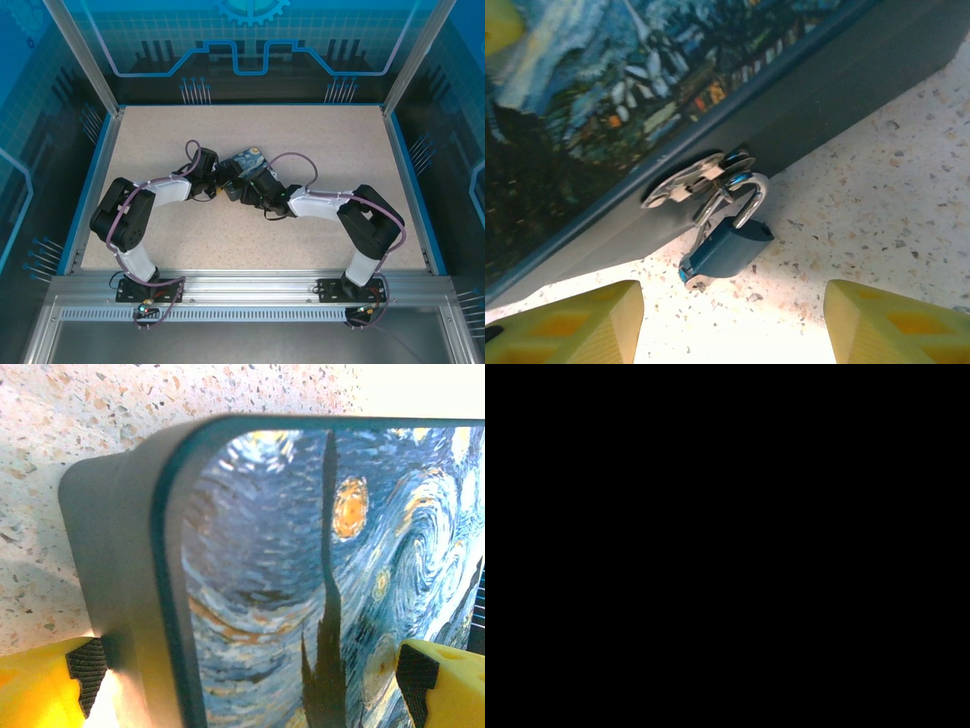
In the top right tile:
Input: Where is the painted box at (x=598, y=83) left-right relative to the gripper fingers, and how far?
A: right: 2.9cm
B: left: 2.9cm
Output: B
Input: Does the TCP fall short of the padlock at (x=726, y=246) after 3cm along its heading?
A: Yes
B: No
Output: B
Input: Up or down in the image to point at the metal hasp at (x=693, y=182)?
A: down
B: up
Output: B
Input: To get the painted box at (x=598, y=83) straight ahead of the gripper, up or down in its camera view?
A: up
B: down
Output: A
